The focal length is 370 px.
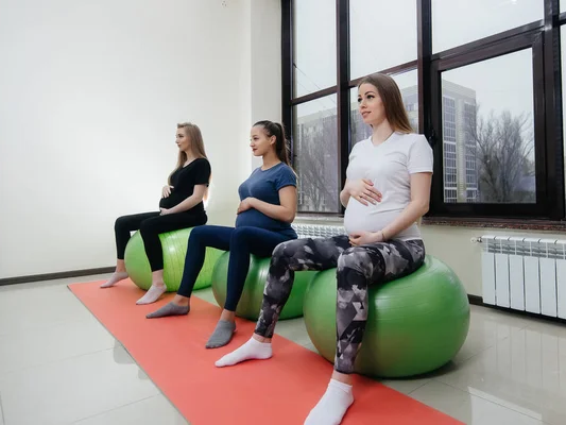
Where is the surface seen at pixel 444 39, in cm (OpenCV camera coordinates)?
(123, -132, 285)

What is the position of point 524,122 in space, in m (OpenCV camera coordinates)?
(1.55, -0.58, 2.40)

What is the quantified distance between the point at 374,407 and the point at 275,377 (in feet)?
1.30

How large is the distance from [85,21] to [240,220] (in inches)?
112

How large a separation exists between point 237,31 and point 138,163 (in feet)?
6.48

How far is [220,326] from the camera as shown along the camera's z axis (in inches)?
71.1

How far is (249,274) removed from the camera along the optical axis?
2.02 metres

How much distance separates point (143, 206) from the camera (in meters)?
3.81

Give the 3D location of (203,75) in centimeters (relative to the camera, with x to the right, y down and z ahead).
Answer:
(-89, -152, 418)

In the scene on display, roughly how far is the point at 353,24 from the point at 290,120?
122cm

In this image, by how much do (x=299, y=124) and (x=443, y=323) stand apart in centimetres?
329

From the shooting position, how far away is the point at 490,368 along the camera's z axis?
1.54 m

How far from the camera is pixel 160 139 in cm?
391

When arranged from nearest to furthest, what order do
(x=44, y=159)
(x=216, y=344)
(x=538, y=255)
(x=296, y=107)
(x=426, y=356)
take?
(x=426, y=356) → (x=216, y=344) → (x=538, y=255) → (x=44, y=159) → (x=296, y=107)

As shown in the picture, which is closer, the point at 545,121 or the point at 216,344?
the point at 216,344

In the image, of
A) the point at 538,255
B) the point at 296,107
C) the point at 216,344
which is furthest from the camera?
the point at 296,107

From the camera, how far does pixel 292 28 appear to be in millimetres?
4425

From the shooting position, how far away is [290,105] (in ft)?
14.4

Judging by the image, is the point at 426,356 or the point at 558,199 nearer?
the point at 426,356

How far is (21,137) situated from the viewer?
324 cm

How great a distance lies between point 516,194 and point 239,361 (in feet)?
6.74

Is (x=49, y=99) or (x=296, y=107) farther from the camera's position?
(x=296, y=107)

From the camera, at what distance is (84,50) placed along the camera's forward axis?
3.52 metres
